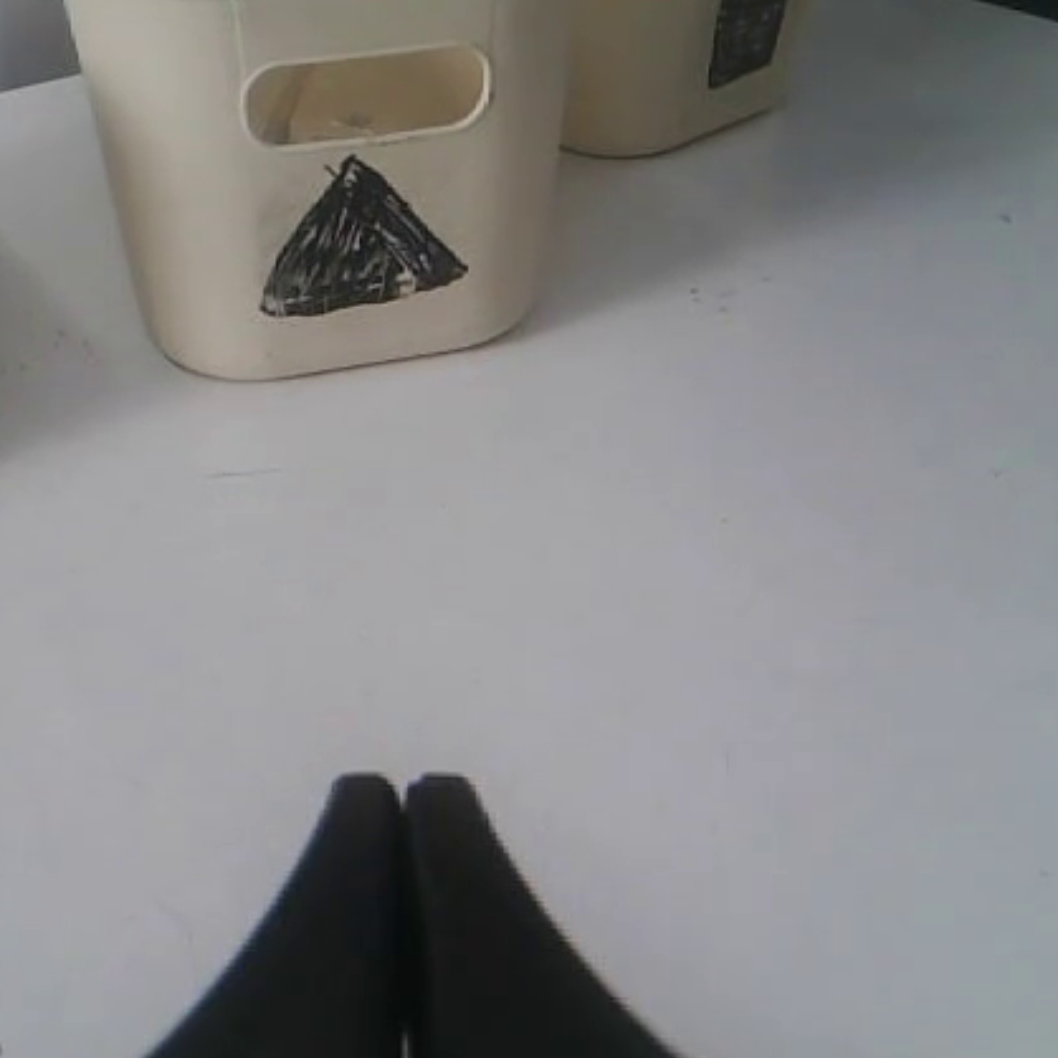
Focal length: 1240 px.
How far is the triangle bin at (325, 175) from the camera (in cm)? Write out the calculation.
True span ≈ 15.8 cm
Edge pixels: (110, 182), (553, 182)
Apparent span = 553 − 110 = 443 px
Depth = focal length × true span ÷ apparent span = 1240 × 15.8 ÷ 443 = 44.2 cm
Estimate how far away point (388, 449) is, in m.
0.43
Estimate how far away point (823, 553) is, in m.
0.38
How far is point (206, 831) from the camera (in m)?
0.30
